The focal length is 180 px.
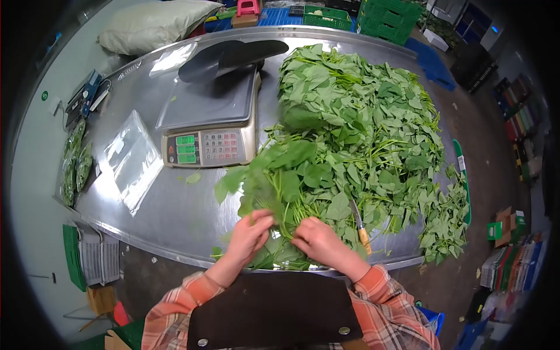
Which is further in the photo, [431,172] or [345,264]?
[431,172]

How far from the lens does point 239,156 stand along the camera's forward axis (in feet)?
1.64

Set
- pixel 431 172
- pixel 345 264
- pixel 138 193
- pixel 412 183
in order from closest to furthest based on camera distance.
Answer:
1. pixel 345 264
2. pixel 431 172
3. pixel 412 183
4. pixel 138 193

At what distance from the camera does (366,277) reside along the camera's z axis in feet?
0.95

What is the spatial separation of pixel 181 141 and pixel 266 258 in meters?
0.43

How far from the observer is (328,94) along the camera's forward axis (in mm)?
425

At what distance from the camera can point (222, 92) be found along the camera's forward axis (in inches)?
19.45

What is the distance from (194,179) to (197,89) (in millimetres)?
303

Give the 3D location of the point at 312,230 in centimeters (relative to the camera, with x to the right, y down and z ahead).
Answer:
(5.4, 10.3, 32.7)

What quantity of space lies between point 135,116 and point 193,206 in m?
0.54

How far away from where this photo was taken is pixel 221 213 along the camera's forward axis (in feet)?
1.62

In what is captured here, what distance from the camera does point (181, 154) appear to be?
1.663 feet

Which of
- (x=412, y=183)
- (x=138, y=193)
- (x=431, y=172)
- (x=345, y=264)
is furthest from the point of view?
(x=138, y=193)

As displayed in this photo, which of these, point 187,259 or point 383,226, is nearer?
point 187,259

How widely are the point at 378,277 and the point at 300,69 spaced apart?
53.0 cm

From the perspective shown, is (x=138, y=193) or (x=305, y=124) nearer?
(x=305, y=124)

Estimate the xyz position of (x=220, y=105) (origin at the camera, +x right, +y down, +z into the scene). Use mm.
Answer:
(-187, -209, 484)

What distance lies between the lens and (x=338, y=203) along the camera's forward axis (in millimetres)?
448

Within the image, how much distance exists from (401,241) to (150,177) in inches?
35.47

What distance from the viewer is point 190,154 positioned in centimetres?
50.8

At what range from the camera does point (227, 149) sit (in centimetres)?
49.6

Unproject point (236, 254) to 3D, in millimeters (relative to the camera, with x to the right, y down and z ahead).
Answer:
(-88, 147, 304)

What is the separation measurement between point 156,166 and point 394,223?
0.84 metres
